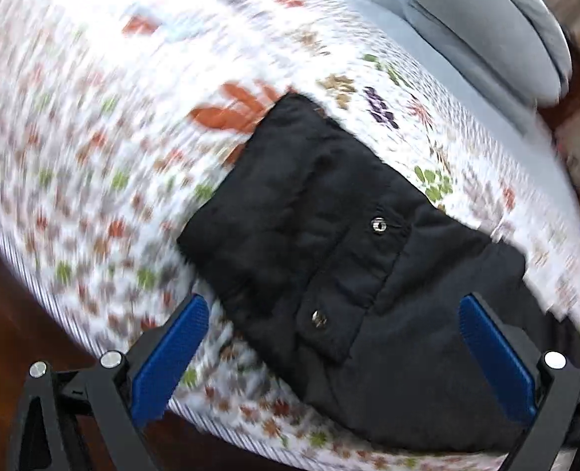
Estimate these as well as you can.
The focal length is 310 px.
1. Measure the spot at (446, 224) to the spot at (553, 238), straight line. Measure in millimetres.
644
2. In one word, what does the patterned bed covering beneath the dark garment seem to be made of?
Fabric
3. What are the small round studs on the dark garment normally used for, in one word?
Fastening
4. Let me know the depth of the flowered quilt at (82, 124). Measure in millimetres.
184
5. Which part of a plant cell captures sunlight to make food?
The chloroplast
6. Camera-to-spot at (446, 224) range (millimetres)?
234
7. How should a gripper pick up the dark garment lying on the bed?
Pinch a raised fold of the garment and lift slowly, without catching the covering underneath.
